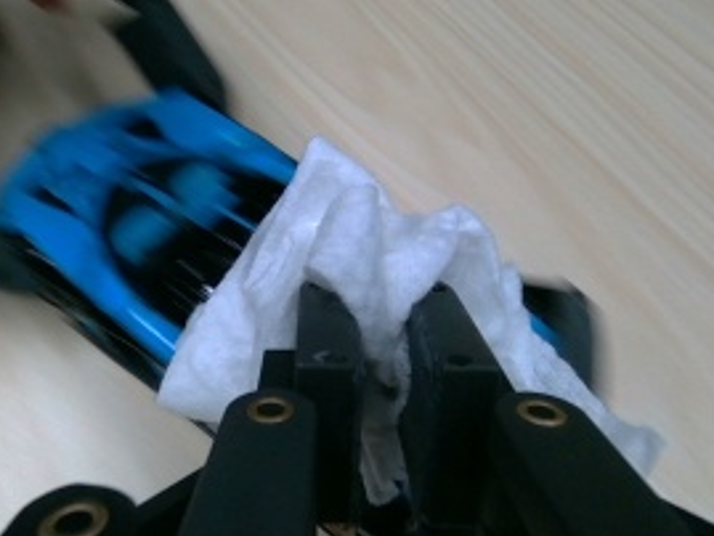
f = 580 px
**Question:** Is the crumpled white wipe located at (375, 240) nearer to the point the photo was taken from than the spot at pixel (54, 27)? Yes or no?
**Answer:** yes

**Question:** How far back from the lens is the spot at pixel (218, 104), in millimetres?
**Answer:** Approximately 158 millimetres.

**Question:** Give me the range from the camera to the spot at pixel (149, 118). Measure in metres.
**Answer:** 0.153 metres.

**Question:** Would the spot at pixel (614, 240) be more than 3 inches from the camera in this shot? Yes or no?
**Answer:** yes

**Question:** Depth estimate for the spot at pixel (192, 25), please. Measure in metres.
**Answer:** That's 0.208 metres.

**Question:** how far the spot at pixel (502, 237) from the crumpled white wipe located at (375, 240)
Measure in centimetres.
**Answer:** That's roughly 10.0 centimetres.

